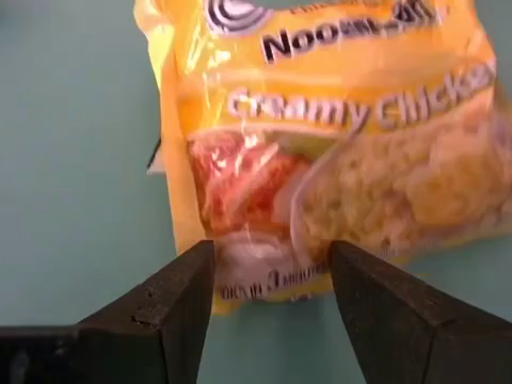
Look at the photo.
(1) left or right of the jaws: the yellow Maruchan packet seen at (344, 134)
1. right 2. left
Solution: 1. right
